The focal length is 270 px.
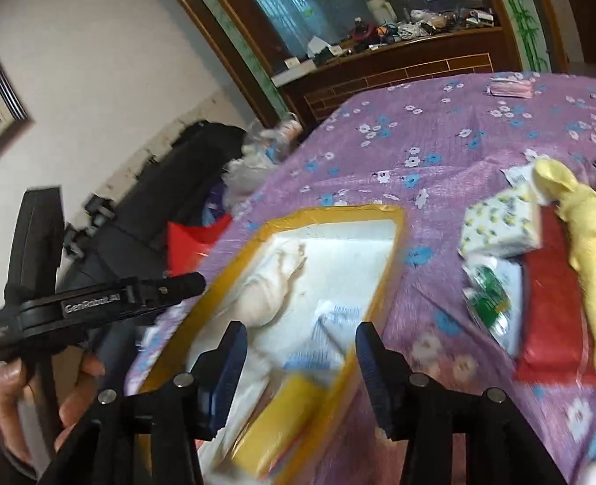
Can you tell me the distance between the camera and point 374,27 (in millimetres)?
923

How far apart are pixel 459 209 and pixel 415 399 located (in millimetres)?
239

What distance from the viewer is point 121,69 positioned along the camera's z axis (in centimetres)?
107.6

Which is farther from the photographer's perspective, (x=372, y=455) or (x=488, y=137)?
(x=488, y=137)

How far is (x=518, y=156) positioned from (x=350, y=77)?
1.109 meters

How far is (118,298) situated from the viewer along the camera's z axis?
13.1 centimetres

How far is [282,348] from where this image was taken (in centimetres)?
23.2

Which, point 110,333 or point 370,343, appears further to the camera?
point 110,333

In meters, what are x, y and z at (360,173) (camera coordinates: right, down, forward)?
(0.089, -0.099, 0.377)

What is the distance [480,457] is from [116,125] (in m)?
1.637

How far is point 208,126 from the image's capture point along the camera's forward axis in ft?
4.444

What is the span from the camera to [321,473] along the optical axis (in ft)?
0.439

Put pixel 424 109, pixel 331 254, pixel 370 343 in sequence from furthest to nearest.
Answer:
pixel 424 109, pixel 331 254, pixel 370 343

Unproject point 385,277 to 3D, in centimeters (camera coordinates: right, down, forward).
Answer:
(6.2, 2.4, 18.5)

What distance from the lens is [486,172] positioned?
256mm

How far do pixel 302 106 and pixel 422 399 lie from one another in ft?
5.105

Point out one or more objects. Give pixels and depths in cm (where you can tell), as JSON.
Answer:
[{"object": "yellow-rimmed white tray", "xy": [387, 262]}, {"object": "flowered tissue pack", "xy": [502, 227], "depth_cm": 16.0}, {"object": "yellow cloth", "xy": [587, 240]}, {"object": "white desiccant packet", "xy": [330, 334]}, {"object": "red pack", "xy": [556, 306]}, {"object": "green-white packet", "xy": [489, 298], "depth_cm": 14.8}]

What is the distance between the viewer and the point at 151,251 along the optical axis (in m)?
1.035
